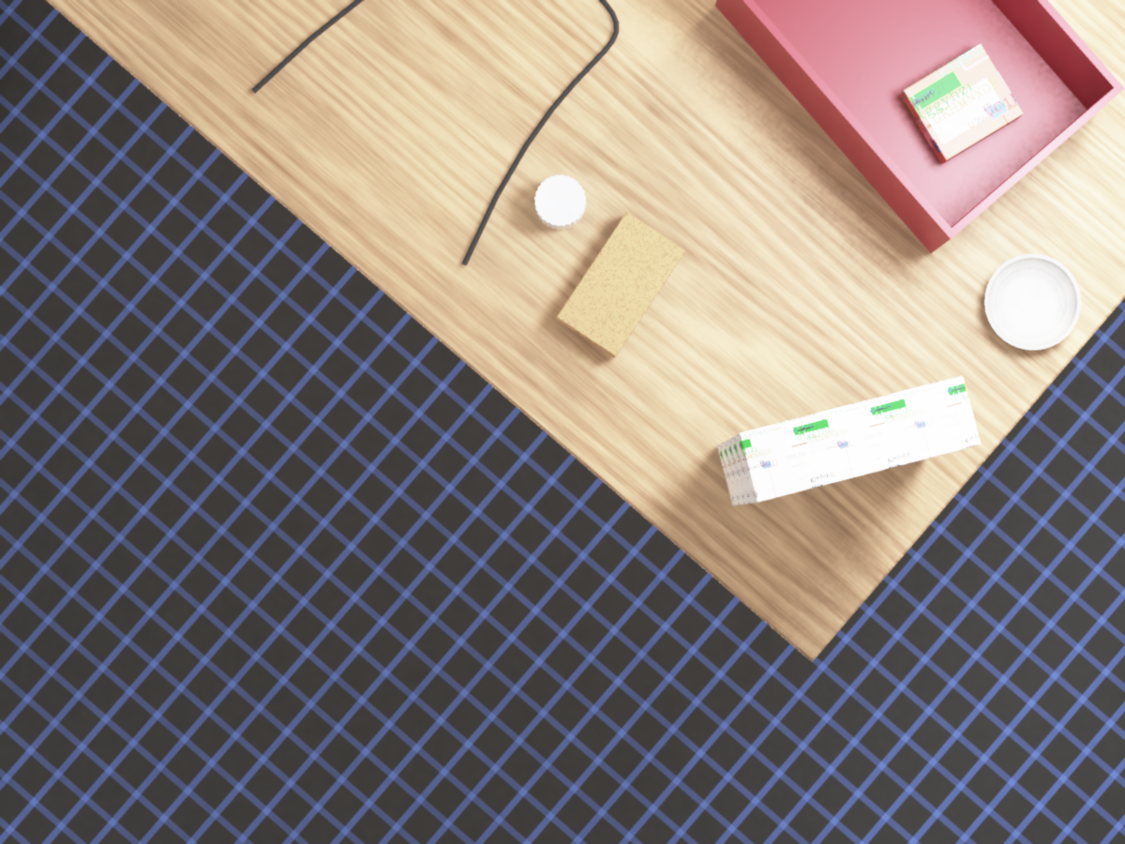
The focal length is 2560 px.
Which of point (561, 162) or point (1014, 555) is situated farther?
point (1014, 555)

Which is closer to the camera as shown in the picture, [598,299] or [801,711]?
[598,299]

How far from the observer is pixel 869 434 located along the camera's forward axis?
2.027 meters

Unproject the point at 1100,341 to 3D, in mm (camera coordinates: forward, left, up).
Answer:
(3196, -670, 100)

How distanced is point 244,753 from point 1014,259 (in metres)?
1.305

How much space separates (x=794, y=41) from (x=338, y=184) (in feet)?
1.426

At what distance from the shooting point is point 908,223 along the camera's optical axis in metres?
2.315

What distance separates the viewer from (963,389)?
6.655 feet

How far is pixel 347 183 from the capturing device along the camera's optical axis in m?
2.333

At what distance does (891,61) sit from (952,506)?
38.39 inches

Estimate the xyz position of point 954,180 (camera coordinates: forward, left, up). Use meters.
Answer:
(2.330, -0.357, 0.219)

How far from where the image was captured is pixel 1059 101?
2.333m

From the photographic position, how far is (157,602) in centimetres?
318.3

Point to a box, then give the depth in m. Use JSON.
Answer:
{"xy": [621, 284], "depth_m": 2.302}

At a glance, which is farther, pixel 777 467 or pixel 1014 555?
pixel 1014 555

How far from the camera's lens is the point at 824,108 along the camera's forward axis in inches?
88.95

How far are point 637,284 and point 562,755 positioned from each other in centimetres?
102.7

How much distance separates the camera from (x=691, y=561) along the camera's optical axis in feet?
10.449
